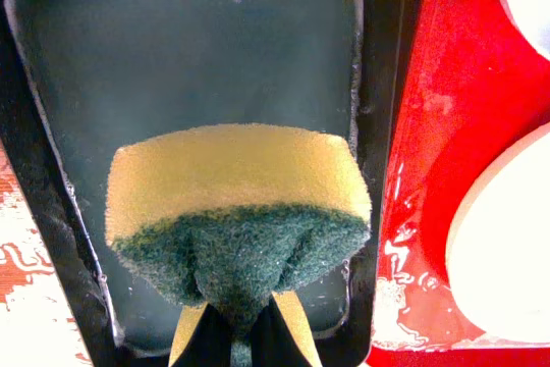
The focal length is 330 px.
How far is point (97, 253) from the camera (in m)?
0.225
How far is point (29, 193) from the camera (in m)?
0.173
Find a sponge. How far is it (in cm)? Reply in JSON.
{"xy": [238, 203], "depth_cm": 5.5}
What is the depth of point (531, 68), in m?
0.187
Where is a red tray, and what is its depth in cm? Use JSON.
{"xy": [487, 91], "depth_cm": 19.2}
